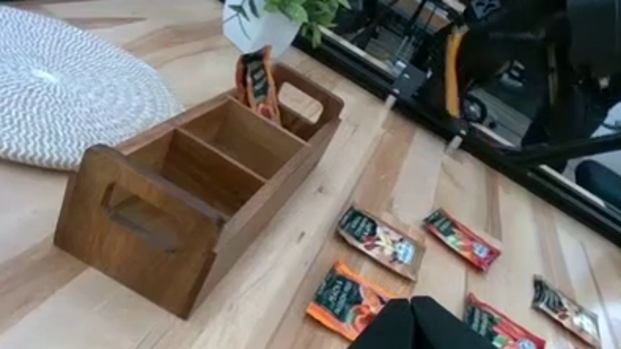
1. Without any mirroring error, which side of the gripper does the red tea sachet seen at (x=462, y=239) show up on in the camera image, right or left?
right
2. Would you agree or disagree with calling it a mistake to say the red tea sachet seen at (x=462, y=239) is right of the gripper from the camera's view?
disagree
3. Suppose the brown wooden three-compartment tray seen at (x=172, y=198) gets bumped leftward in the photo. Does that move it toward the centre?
no
